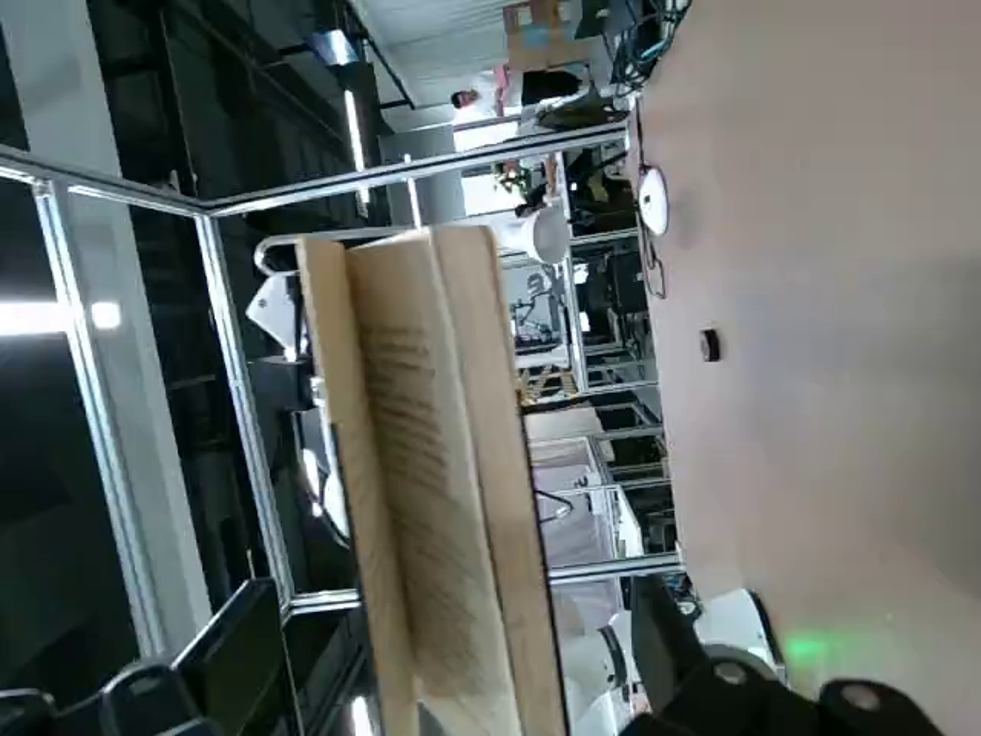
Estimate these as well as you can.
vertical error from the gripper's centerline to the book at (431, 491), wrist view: up: 1.4 centimeters
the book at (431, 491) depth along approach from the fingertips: 3.1 centimeters
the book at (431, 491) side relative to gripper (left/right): left
